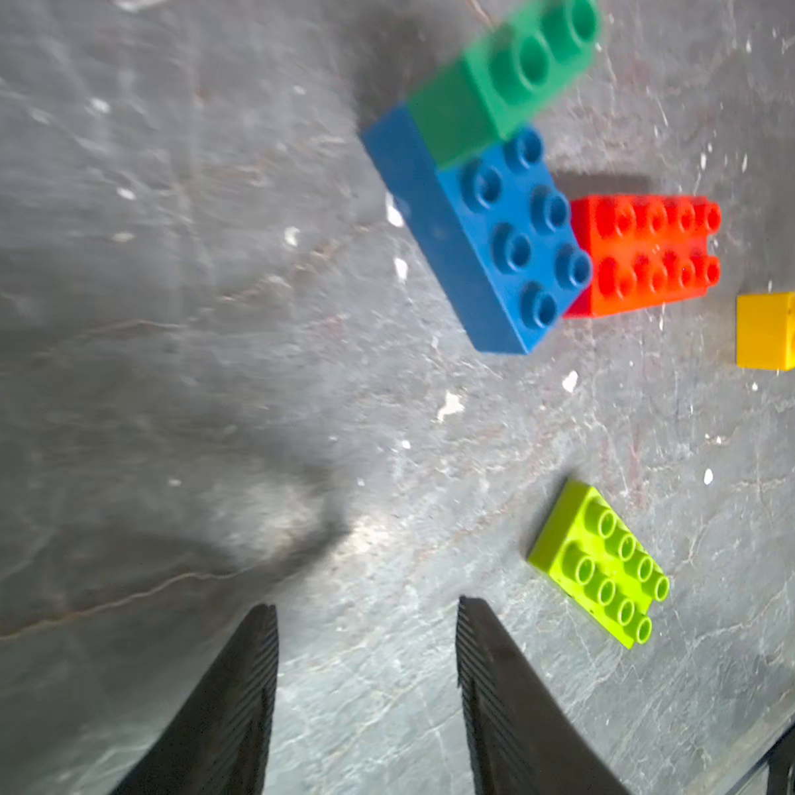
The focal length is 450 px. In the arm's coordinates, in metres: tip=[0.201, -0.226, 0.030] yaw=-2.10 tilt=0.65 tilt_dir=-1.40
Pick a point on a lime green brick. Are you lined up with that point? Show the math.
Lime green brick: at (527, 59)
Spot straight below the gripper: (327, 588)
Error right in the picture ≈ 0.020 m
Error up in the picture ≈ 0.104 m
Picture right, in the arm's axes = (cos(yaw), sin(yaw)) = (cos(-2.10), sin(-2.10)) = (-0.505, -0.863)
Picture up, in the arm's axes = (-sin(yaw), cos(yaw)) = (0.863, -0.505)
Move = error right · picture right + error up · picture up = 0.020 · (-0.505, -0.863) + 0.104 · (0.863, -0.505) = (0.080, -0.070) m
Target = tip + move = (0.201, -0.226) + (0.080, -0.070) = (0.281, -0.296) m
Distance to move = √(0.080² + (-0.070)²) = 0.106 m
Lined up (within 0.02 m)? 0.106 ≥ 0.02, so no
